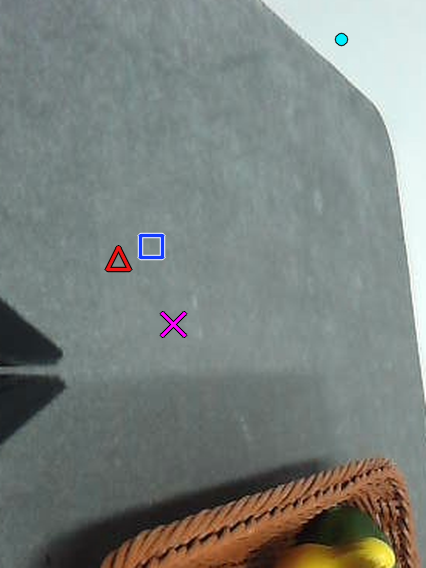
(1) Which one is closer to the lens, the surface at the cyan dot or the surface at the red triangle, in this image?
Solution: The surface at the red triangle.
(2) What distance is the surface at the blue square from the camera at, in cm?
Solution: About 35.6 centimeters.
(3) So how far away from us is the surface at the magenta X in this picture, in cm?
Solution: About 35.9 centimeters.
